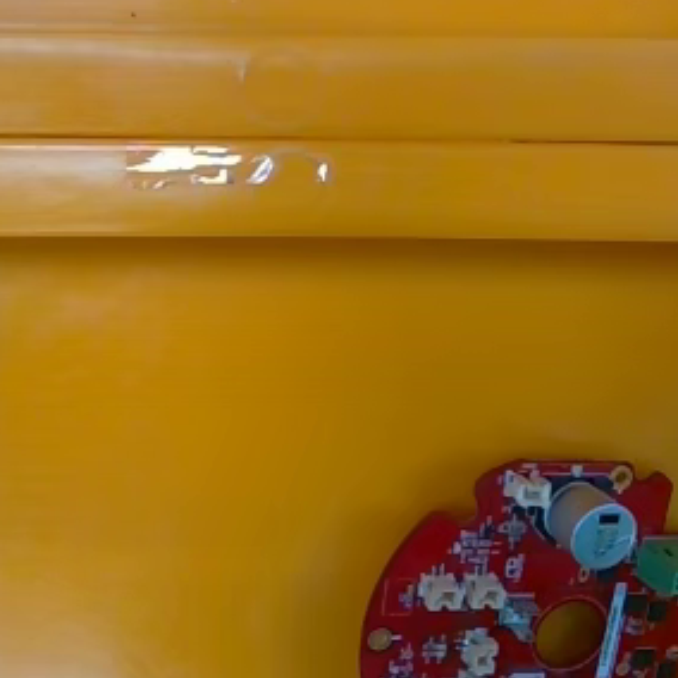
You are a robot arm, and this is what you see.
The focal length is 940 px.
Say the silver cylindrical component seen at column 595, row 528 is blown leftward. Does it drift toward the edge or the middle of the image? Answer in JSON. Answer: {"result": "the middle"}
Which vertical rule-of-thirds line is the silver cylindrical component farther from: left or right? Answer in JSON. Answer: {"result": "left"}
